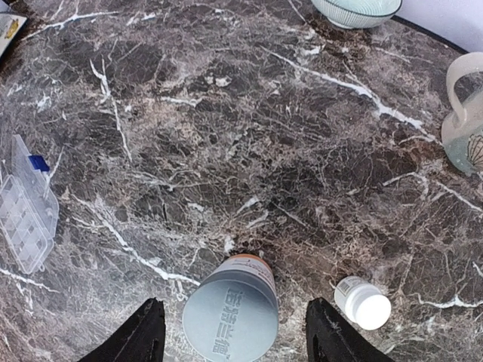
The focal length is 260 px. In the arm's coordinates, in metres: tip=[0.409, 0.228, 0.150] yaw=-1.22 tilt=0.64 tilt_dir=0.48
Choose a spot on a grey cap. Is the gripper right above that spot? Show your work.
Grey cap: at (230, 320)
Where the gripper would land: (240, 295)
Error right in the picture ≈ -0.005 m
Error up in the picture ≈ -0.014 m
Picture right, in the arm's axes = (cos(yaw), sin(yaw)) = (cos(-1.22), sin(-1.22)) = (0.344, -0.939)
Picture up, in the arm's axes = (-sin(yaw), cos(yaw)) = (0.939, 0.344)
Move = error right × picture right + error up × picture up = -0.005 × (0.344, -0.939) + (-0.014) × (0.939, 0.344) = (-0.015, 0.000) m
New position = tip + move = (0.409, 0.228) + (-0.015, 0.000) = (0.394, 0.228) m
Distance to move = √((-0.015)² + 0.000²) = 0.015 m
Lined up (within 0.02 m)? 0.015 < 0.02, so yes
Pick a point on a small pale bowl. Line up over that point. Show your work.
Small pale bowl: at (348, 14)
Where the gripper would land: (240, 295)
Error right in the picture ≈ 0.104 m
Error up in the picture ≈ 0.229 m
Picture right, in the arm's axes = (cos(yaw), sin(yaw)) = (cos(-1.22), sin(-1.22)) = (0.344, -0.939)
Picture up, in the arm's axes = (-sin(yaw), cos(yaw)) = (0.939, 0.344)
Move = error right × picture right + error up × picture up = 0.104 × (0.344, -0.939) + 0.229 × (0.939, 0.344) = (0.251, -0.019) m
New position = tip + move = (0.409, 0.228) + (0.251, -0.019) = (0.660, 0.209) m
Distance to move = √(0.251² + (-0.019)²) = 0.252 m
Already lined up (within 0.02 m)? 0.252 ≥ 0.02, so no
